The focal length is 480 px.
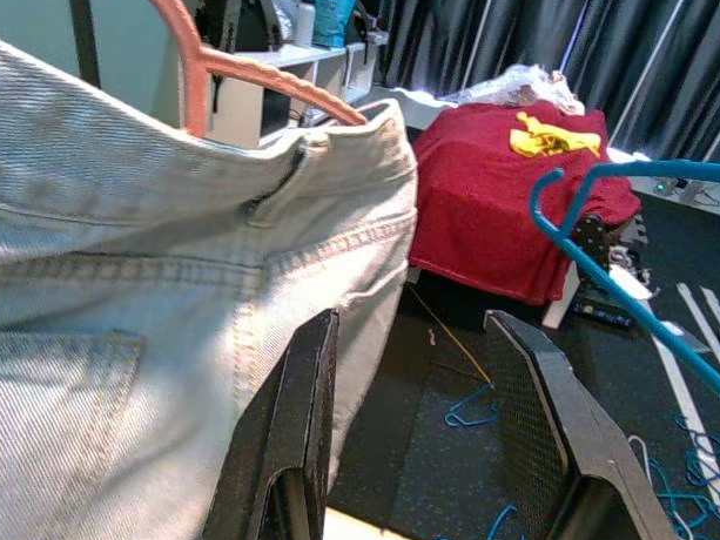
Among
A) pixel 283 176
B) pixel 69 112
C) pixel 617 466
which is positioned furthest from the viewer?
pixel 283 176

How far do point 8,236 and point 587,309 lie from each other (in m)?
1.401

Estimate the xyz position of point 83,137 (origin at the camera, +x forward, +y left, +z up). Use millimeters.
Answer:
(120, 70, 34)

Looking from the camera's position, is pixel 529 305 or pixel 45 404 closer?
pixel 45 404

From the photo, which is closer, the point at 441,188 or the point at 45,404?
the point at 45,404

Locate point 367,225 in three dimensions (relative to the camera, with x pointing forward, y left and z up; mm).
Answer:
(239, -4, 22)

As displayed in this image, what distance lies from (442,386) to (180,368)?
917mm

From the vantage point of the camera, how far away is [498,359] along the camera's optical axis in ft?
0.333

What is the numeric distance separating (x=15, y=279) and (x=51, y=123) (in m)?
0.053

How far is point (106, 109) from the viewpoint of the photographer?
0.388ft

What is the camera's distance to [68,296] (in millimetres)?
151

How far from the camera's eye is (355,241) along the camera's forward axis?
236 mm

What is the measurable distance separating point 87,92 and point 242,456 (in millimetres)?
96

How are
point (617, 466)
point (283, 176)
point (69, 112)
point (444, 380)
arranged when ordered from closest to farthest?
point (617, 466)
point (69, 112)
point (283, 176)
point (444, 380)

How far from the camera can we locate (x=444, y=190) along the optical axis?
1069 mm

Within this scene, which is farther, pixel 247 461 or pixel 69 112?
pixel 69 112

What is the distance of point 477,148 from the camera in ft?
3.675

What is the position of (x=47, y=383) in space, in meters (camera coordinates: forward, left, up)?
(0.148, 0.098, -0.035)

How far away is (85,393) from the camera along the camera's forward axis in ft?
0.510

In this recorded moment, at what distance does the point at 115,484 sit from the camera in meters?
0.165

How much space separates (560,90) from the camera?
1390 mm

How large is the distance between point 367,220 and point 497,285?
0.909m
